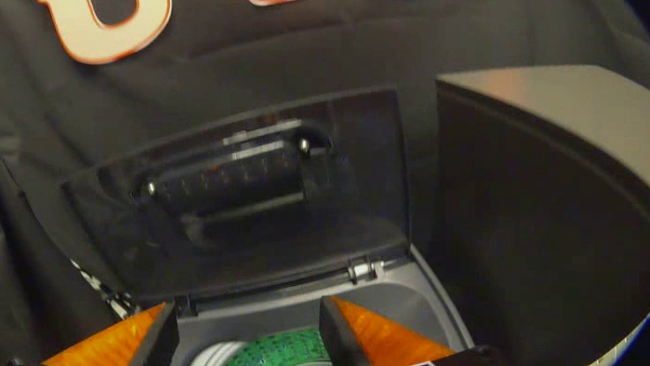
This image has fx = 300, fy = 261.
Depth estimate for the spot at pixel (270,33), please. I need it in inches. 19.6 inches
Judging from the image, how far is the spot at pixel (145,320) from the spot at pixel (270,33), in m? 0.562 metres
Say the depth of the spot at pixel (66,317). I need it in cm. 49.0 centimetres
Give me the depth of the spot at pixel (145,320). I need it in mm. 109 millimetres
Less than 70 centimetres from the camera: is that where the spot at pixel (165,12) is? Yes
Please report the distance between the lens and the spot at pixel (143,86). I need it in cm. 49.3 centimetres
